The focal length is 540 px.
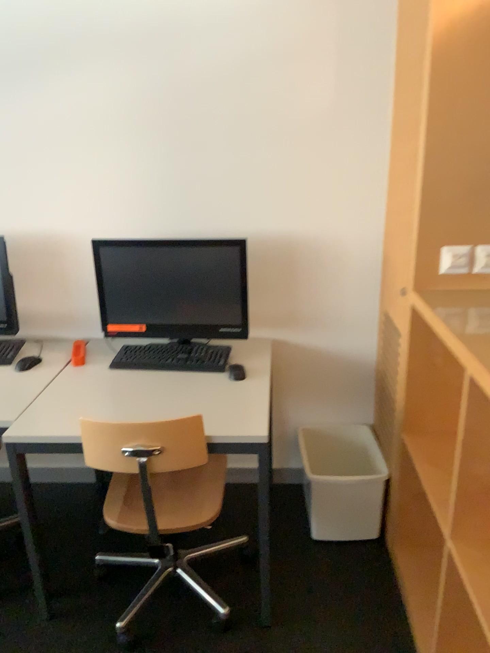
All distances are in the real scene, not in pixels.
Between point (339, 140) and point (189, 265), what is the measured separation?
2.42 ft

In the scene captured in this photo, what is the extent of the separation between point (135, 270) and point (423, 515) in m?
1.38

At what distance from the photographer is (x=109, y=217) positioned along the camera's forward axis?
221 cm

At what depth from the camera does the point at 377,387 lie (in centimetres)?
236

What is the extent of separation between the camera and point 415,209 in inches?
68.0

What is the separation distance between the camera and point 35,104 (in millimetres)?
2082

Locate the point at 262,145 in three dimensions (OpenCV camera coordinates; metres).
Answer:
(0.07, -0.66, 2.07)

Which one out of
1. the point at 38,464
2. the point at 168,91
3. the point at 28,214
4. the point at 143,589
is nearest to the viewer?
the point at 143,589

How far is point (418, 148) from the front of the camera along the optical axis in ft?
5.46

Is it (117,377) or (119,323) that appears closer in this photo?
(117,377)

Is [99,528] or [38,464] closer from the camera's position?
[99,528]

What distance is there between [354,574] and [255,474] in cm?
54

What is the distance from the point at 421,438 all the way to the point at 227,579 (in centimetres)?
87

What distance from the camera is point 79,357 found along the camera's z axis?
7.00 ft

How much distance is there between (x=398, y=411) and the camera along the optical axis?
1.89m

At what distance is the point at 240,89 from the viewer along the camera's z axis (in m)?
2.01

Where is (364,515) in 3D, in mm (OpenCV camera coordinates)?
(476, 770, 2135)

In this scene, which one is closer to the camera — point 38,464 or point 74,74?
point 74,74

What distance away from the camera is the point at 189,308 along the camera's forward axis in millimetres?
2061

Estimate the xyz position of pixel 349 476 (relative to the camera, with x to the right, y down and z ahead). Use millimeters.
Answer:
(407, 607, 2092)

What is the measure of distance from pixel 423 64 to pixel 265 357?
1094 millimetres

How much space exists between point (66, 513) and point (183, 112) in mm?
1729

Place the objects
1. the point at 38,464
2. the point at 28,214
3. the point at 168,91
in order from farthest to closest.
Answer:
the point at 38,464 > the point at 28,214 > the point at 168,91
